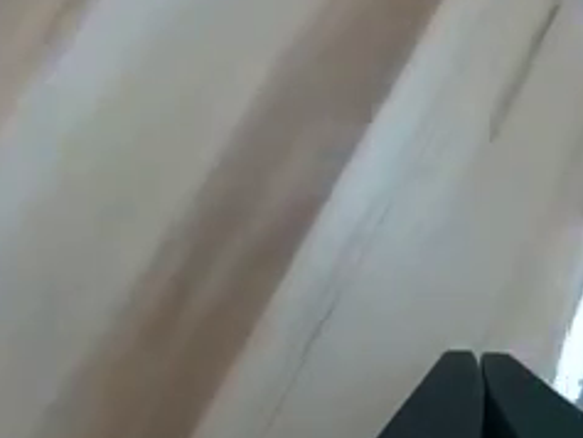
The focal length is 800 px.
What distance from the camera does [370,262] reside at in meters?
0.12

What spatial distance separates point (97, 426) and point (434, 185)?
0.06m

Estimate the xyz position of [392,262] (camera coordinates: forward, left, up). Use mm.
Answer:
(118, -15, -6)

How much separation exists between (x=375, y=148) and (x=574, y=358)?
0.04m

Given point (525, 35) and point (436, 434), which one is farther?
point (525, 35)

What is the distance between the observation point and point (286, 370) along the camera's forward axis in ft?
0.37

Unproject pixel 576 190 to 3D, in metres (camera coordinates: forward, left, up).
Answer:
(0.124, -0.046, 0.005)

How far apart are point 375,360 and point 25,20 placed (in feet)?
0.23

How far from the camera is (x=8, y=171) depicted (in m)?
0.12

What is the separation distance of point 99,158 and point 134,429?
0.123ft

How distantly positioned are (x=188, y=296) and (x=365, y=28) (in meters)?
0.05

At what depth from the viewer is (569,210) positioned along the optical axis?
0.12 m

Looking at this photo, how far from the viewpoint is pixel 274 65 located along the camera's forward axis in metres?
0.12

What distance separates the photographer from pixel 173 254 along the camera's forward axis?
0.12 metres

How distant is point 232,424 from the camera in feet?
0.36

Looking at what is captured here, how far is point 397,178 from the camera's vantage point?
121 mm

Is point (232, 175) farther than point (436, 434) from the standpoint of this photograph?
Yes

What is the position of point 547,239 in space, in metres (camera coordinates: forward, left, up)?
(0.122, -0.040, -0.003)

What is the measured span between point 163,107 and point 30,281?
0.03 meters

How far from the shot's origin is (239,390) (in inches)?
4.43
